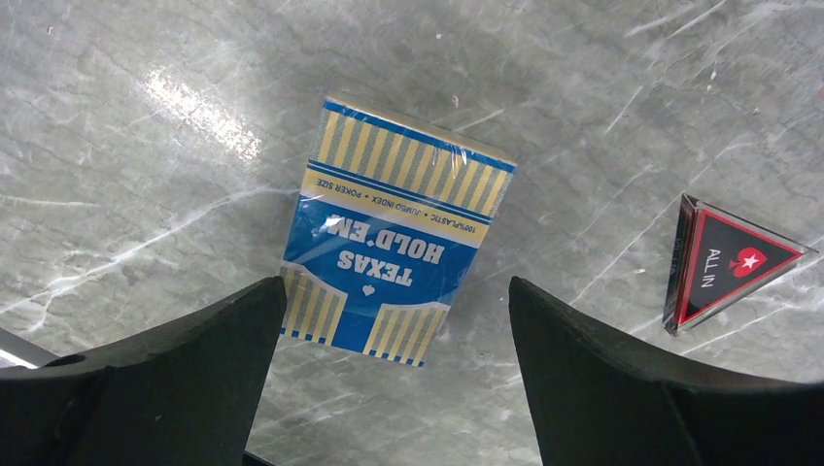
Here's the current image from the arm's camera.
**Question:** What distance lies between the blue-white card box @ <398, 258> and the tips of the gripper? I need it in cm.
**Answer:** The gap is 0.9 centimetres.

